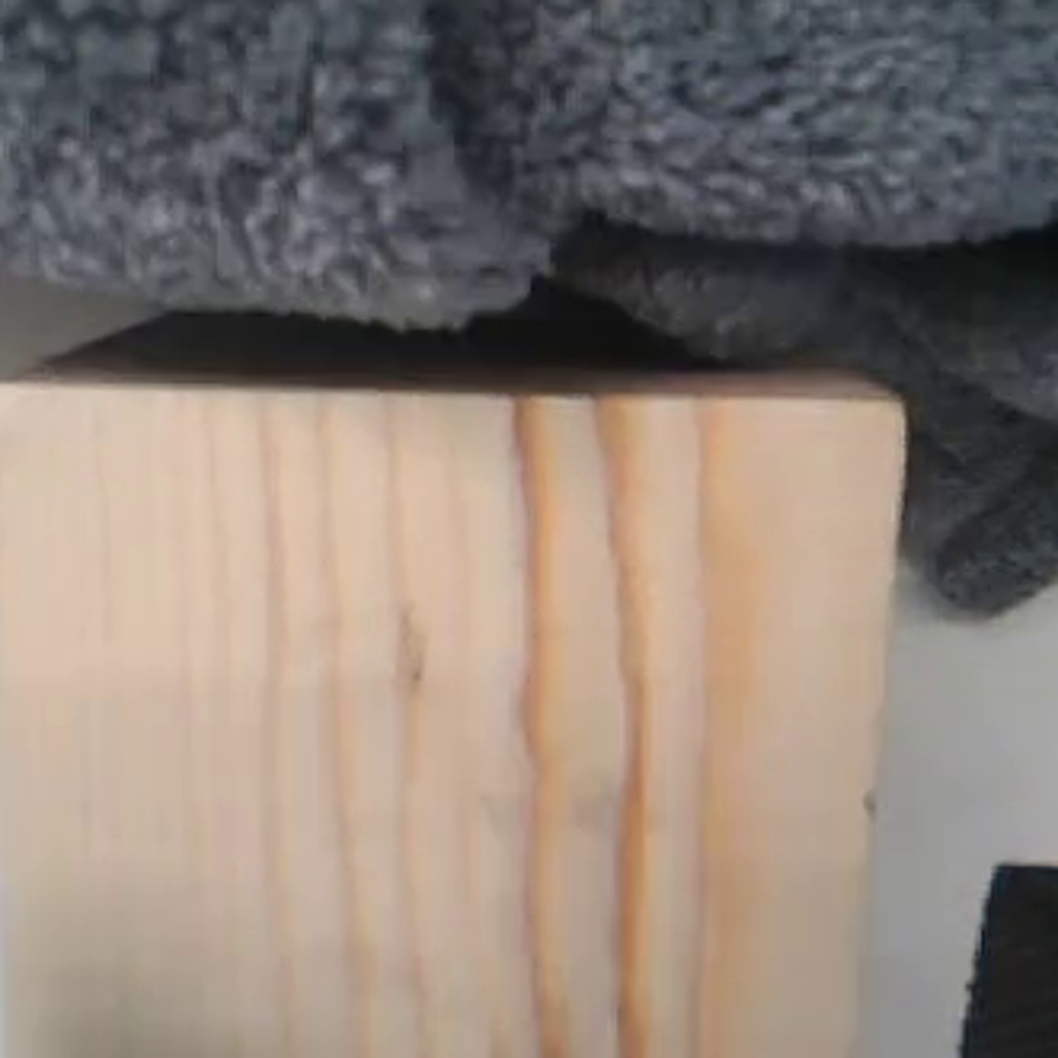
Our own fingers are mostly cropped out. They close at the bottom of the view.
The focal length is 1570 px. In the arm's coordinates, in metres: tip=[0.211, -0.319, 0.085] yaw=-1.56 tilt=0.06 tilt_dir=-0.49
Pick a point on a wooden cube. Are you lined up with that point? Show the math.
Wooden cube: at (445, 813)
Where the gripper would land: (434, 909)
Error right in the picture: about 0.001 m
Error up in the picture: about 0.009 m
Picture right, in the arm's axes = (cos(yaw), sin(yaw)) = (cos(-1.56), sin(-1.56)) = (0.011, -1.000)
Picture up, in the arm's axes = (-sin(yaw), cos(yaw)) = (1.000, 0.011)
Move = error right * picture right + error up * picture up = 0.001 * (0.011, -1.000) + 0.009 * (1.000, 0.011) = (0.009, -0.001) m
Target = tip + move = (0.211, -0.319) + (0.009, -0.001) = (0.220, -0.320) m
Length of the move = sqrt(0.009^2 + (-0.001)^2) = 0.009 m
Lined up (within 0.02 m)? 0.009 < 0.02, so yes
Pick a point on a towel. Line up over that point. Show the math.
Towel: at (429, 126)
Where the gripper would land: (434, 909)
Error right in the picture: about -0.001 m
Error up in the picture: about 0.067 m
Picture right, in the arm's axes = (cos(yaw), sin(yaw)) = (cos(-1.56), sin(-1.56)) = (0.011, -1.000)
Picture up, in the arm's axes = (-sin(yaw), cos(yaw)) = (1.000, 0.011)
Move = error right * picture right + error up * picture up = -0.001 * (0.011, -1.000) + 0.067 * (1.000, 0.011) = (0.067, 0.002) m
Target = tip + move = (0.211, -0.319) + (0.067, 0.002) = (0.278, -0.317) m
Length of the move = sqrt(0.067^2 + 0.002^2) = 0.067 m
Lined up before moving (within 0.02 m)? 0.067 >= 0.02, so no
